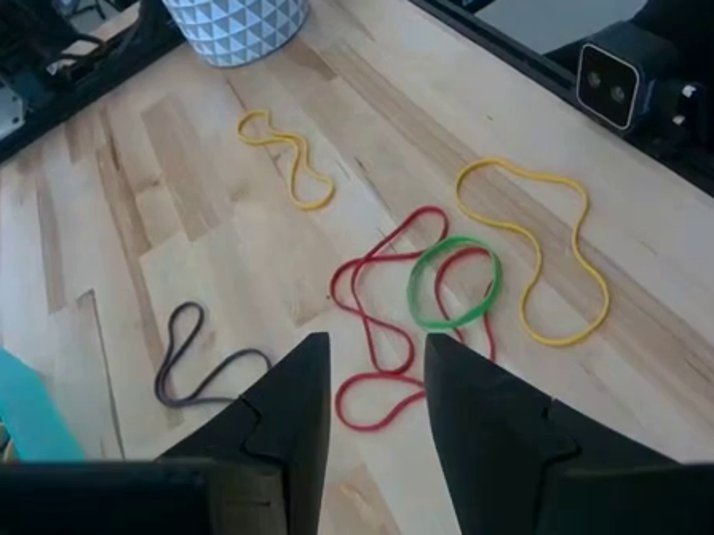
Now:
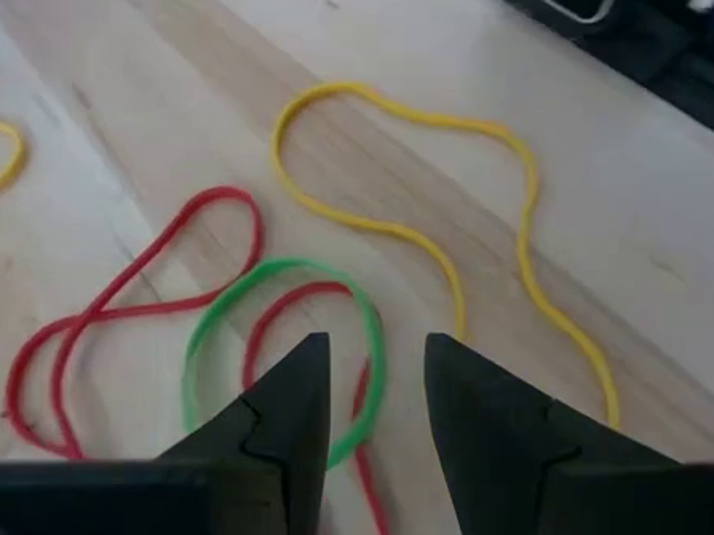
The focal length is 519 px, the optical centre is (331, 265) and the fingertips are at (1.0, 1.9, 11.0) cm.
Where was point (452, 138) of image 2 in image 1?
[546, 185]
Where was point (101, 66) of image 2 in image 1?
[370, 149]
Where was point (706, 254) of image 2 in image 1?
[672, 241]
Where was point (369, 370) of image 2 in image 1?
[493, 284]
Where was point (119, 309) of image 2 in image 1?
[379, 256]
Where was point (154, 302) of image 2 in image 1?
[395, 254]
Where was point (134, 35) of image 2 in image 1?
[387, 134]
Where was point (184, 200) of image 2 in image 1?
[410, 212]
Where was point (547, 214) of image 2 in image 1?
[590, 221]
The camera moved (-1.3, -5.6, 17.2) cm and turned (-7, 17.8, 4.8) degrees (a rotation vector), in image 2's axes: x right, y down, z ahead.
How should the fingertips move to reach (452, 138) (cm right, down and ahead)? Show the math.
Same point in image 1: (546, 185)
Lens distortion: small
With the camera's turn undone = (546, 185) rotated by (7, -17.8, -4.8) degrees = (367, 116)
Disparity in x = 367 - 452 = -85 px
Pixels from centre = 367 - 331 = 36 px
Depth = (focal length × move right - pixels from centre × move ahead) / disparity = (519 × (-1.3) - 36 × 17.2) / (-85) = (-674.7 - 619.2) / (-85) = -1293.9 / (-85) = 15.2 cm
Right of the camera = (x - centre x) × depth / focal length = (452 - 331) × 15.2 / 519 = 3.5 cm
Down from the camera = (y - centre y) × depth / focal length = (138 - 265) × 15.2 / 519 = -3.7 cm
From the fingertips = (right, down, depth) - fingertips = (3.5, -3.7, 15.2) - (1.0, 1.9, 11.0) = (2.5, -5.6, 4.2) cm
Between the fingers? no
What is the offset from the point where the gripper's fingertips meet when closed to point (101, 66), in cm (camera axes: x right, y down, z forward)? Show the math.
Same point in image 1: (370, 149)
Lens distortion: small
With the camera's turn undone = (370, 149) rotated by (7, -17.8, -4.8) degrees = (191, 79)
Disparity in x = 191 - 101 = 90 px
Pixels from centre = 191 - 331 = -140 px
Depth = (focal length × move right - pixels from centre × move ahead) / disparity = (519 × (-1.3) - (-140) × 17.2) / 90 = (-674.7 - (-2408)) / 90 = 1733.3 / 90 = 19.3 cm
Right of the camera ≈ -8.7 cm
Down from the camera ≈ -7.5 cm
From the fingertips = (right, down, depth) - fingertips = (-8.7, -7.5, 19.3) - (1.0, 1.9, 11.0) = (-9.7, -9.4, 8.3) cm
Between the fingers? no
